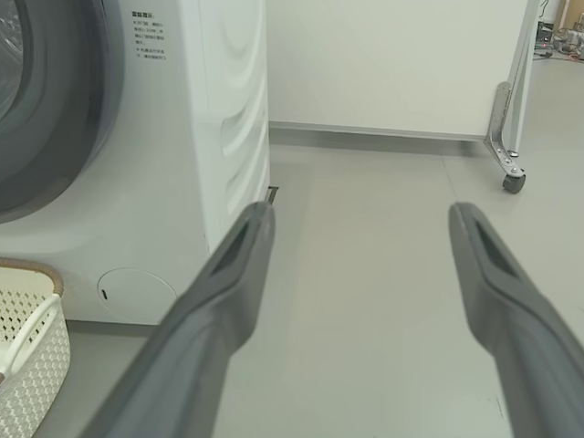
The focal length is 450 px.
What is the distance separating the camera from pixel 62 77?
455 millimetres

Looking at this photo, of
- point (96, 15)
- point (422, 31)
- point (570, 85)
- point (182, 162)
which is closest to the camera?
point (96, 15)

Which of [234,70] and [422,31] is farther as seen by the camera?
[422,31]

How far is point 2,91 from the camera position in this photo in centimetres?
51.7

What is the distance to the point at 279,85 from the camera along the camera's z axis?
1147 millimetres

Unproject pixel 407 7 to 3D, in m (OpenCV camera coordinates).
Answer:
(0.271, -0.501, 1.012)

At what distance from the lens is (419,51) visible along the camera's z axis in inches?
41.91

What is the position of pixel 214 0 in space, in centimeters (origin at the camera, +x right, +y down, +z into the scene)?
(-9.2, -26.3, 53.9)

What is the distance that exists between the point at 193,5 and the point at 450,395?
0.60m

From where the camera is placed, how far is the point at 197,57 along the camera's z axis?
496 millimetres

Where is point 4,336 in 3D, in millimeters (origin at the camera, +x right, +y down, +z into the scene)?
(-411, 168, 680)

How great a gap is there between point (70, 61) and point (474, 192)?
0.93 m

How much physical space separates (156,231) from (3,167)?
6.93 inches

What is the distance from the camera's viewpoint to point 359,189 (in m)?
1.10

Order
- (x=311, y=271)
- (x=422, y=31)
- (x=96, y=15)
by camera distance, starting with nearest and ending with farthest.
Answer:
(x=96, y=15)
(x=311, y=271)
(x=422, y=31)

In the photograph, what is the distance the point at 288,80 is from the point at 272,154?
0.22 metres

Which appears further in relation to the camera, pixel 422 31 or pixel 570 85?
pixel 570 85

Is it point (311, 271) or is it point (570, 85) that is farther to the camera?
point (570, 85)

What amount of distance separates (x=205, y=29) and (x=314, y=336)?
0.47 meters

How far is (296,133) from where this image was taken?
1.38 m

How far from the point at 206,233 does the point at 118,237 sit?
0.378ft

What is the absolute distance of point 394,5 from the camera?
1013mm

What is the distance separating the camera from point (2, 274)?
25.11 inches
